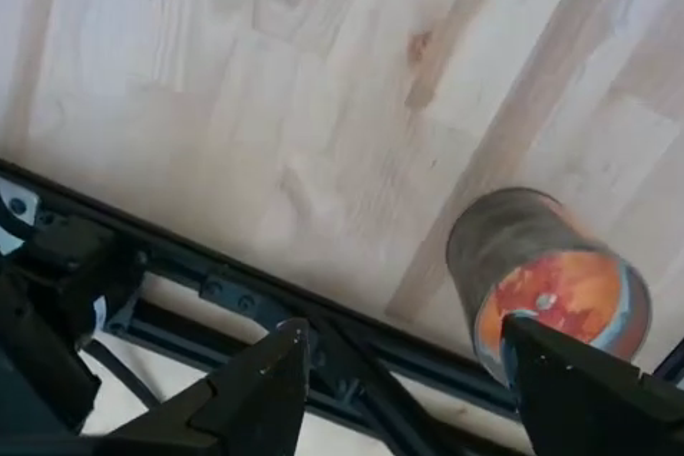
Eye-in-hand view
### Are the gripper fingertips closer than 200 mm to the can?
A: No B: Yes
B

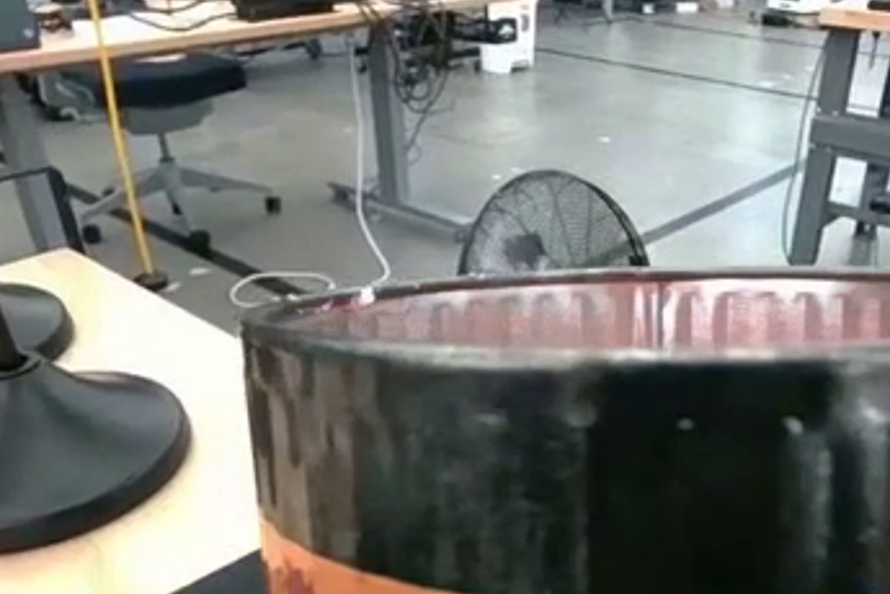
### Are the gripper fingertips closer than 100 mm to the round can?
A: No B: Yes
B

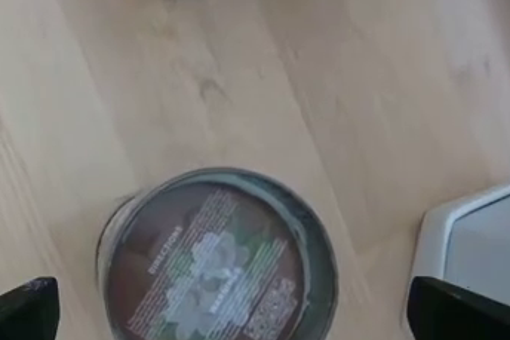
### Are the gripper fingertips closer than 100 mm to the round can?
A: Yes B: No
A

